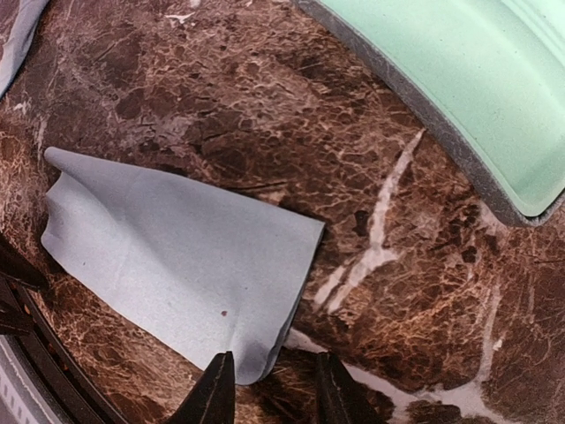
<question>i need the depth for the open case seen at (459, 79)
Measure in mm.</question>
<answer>89 mm</answer>
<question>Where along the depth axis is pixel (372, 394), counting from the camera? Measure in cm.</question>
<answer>9.0 cm</answer>
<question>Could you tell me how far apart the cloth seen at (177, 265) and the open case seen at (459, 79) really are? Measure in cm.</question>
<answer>12.7 cm</answer>
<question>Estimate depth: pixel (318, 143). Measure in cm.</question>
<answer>10.3 cm</answer>
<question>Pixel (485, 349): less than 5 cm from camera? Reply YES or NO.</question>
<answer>NO</answer>
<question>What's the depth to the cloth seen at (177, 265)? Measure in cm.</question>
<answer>11.1 cm</answer>
